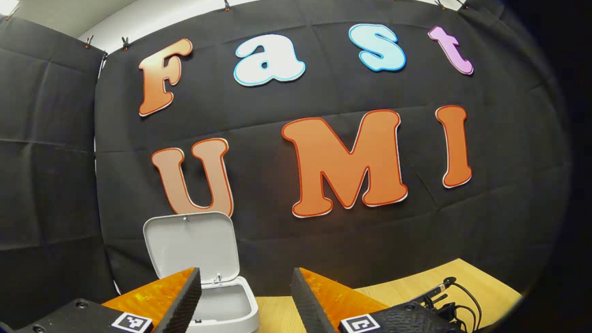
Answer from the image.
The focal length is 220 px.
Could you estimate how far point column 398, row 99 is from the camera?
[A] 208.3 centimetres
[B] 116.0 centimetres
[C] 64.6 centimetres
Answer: C
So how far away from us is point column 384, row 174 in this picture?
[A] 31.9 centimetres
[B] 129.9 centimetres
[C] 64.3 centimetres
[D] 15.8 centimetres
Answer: C
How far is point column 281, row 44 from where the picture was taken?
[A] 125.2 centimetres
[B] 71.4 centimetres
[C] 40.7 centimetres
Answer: B
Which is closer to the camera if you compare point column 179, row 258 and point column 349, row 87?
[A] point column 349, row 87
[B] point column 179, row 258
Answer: B
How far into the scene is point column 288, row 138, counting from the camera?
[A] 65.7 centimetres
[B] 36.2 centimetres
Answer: A
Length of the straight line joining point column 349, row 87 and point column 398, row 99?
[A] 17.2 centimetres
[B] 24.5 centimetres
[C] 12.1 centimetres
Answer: A
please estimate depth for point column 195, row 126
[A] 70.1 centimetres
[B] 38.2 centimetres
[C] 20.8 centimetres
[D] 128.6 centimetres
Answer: A
